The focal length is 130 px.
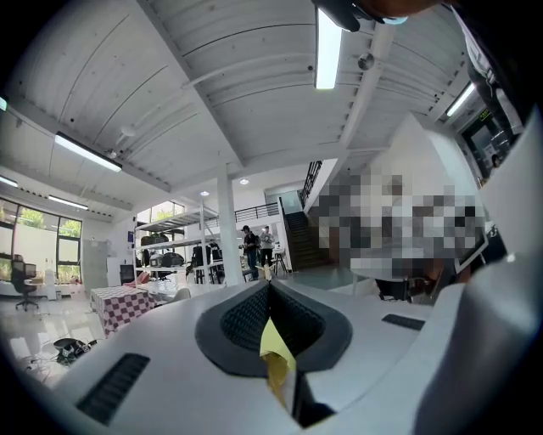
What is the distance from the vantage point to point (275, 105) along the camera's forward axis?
142.0 cm

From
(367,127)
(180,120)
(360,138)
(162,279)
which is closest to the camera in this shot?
(180,120)

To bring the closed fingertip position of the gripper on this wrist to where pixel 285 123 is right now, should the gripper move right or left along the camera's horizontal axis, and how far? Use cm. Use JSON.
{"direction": "right", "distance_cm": 23.5}

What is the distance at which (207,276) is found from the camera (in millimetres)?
1595

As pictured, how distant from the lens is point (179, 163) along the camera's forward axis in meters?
2.084

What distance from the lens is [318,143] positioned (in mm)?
2247

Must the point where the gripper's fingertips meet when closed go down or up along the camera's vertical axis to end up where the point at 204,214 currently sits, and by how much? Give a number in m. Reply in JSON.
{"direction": "up", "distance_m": 0.110}

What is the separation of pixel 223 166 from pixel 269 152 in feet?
3.186

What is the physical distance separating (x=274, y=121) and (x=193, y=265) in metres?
2.432

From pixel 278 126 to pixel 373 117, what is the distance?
1.753 metres

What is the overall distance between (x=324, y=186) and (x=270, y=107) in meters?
2.839

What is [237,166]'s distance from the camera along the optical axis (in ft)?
7.604

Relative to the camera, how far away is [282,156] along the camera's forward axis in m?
2.344

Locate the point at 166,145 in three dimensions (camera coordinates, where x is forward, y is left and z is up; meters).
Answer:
(1.597, 1.692, 1.182)

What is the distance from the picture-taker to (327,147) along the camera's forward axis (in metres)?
2.262

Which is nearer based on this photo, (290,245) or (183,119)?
(183,119)

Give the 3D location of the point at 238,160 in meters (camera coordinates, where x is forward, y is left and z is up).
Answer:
(2.159, 0.561, 1.038)

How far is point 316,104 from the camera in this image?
55.90 inches

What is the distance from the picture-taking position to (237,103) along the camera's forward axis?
129.0 centimetres

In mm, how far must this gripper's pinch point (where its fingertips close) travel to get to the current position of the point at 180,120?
2189

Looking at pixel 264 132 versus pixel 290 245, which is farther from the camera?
pixel 290 245

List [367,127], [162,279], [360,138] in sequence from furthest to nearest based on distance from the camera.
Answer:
[162,279] > [360,138] > [367,127]

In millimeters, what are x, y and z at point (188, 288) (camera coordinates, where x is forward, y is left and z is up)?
(1991, 1524, -1329)

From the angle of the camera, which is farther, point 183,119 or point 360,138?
point 360,138

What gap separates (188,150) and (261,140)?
1.296 m

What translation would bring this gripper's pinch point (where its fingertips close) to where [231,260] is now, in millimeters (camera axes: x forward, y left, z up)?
(1946, 663, -668)

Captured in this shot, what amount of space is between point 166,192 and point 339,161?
13.332ft
